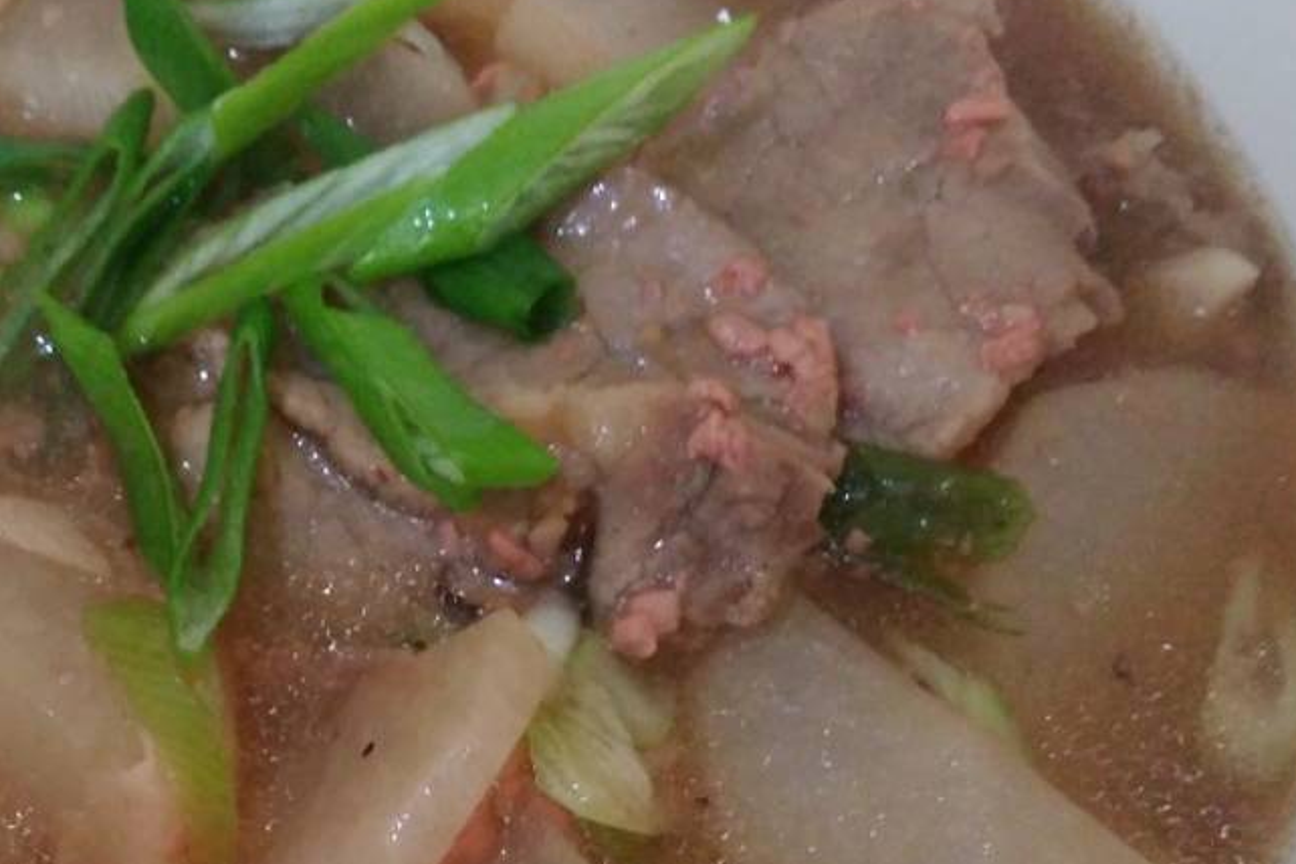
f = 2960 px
In this image, the depth of the soup near (328, 531) is roughly 24.0 cm.
The green onion garnish near (552, 154) and the soup near (328, 531) are 3.5 cm apart.
